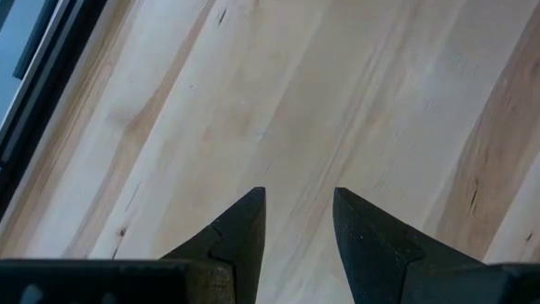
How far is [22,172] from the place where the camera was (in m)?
0.275

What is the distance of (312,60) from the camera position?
0.234 m

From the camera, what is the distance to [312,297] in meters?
0.225

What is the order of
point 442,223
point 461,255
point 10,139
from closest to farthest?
point 461,255 → point 442,223 → point 10,139

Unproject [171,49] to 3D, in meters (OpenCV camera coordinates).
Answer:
(-0.083, -0.087, 0.256)

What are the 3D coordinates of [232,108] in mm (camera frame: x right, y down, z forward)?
(-30, -35, 244)

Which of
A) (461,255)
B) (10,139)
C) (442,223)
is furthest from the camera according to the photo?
(10,139)

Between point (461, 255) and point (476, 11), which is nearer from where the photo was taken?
point (461, 255)

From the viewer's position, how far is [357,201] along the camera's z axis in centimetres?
9.2

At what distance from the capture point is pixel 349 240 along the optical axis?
8.8cm

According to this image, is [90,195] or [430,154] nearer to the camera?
[430,154]

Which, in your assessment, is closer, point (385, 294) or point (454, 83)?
point (385, 294)

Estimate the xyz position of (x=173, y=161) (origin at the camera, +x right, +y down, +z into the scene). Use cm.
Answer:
(-7.9, 0.8, 25.0)

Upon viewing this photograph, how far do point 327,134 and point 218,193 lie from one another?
0.097m

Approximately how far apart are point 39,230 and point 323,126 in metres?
0.265

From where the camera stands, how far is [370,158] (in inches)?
8.76

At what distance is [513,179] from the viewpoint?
204 millimetres

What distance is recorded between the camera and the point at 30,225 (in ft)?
0.894

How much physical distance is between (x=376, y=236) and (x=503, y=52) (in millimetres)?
219

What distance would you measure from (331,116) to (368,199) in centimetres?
6.7

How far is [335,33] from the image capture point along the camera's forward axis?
23.1 cm

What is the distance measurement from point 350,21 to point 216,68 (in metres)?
0.112

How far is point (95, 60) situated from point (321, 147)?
21.4cm
